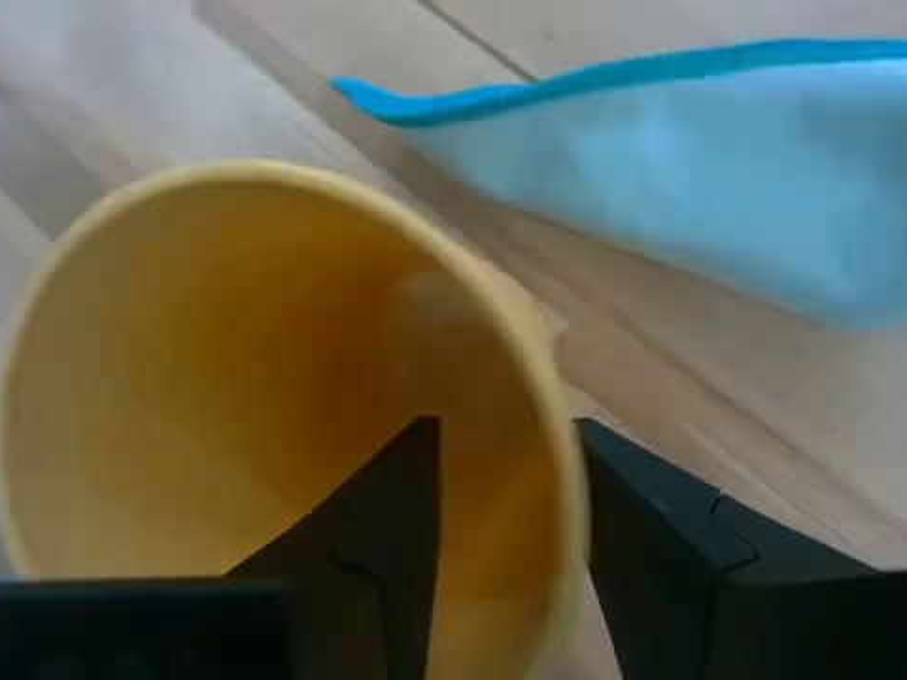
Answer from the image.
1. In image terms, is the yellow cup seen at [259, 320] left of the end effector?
yes
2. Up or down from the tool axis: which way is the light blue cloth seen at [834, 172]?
up
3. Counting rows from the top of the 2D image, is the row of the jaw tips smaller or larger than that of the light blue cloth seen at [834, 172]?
larger
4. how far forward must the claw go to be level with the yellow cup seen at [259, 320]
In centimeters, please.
2.7 cm
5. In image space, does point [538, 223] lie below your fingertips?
no
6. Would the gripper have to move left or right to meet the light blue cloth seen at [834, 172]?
right
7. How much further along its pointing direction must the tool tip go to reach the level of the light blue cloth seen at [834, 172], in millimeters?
43 mm
